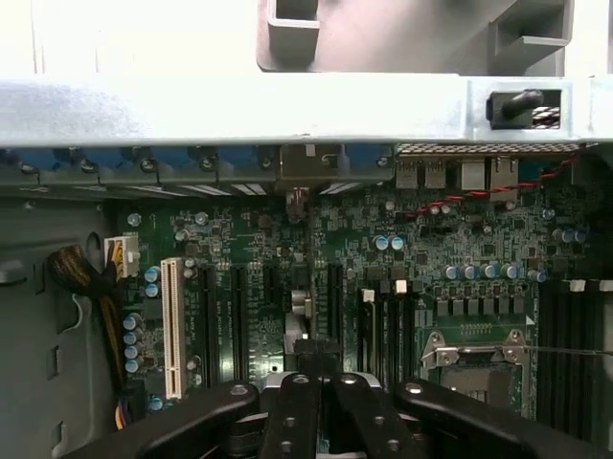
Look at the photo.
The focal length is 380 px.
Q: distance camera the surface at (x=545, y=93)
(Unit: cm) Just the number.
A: 9.6
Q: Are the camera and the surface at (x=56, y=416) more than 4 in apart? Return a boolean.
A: True
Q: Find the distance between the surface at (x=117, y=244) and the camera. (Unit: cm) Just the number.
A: 21.3
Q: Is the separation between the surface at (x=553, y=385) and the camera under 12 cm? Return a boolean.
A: False
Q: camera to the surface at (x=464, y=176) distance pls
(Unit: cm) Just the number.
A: 22.0
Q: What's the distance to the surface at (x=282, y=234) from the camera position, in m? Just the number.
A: 0.243
